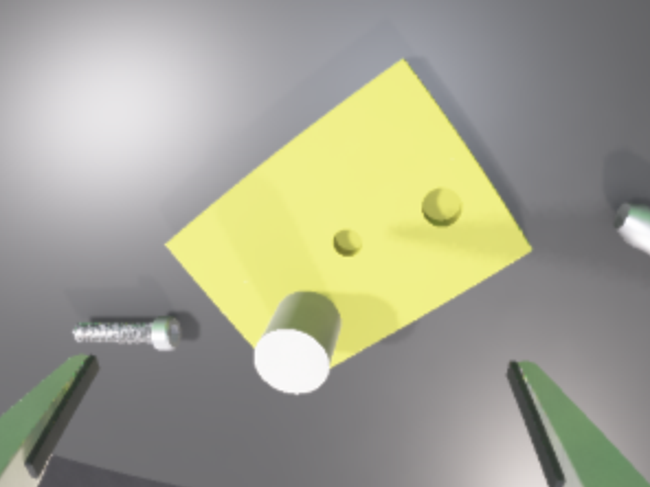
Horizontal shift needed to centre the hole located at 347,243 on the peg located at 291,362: 38 millimetres
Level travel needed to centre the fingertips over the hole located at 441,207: 37 millimetres
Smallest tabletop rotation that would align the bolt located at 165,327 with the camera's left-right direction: 6 deg
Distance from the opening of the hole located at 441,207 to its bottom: 8 millimetres
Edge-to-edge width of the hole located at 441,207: 15 millimetres
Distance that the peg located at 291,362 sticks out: 31 millimetres
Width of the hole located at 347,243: 11 millimetres
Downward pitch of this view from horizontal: 67 deg
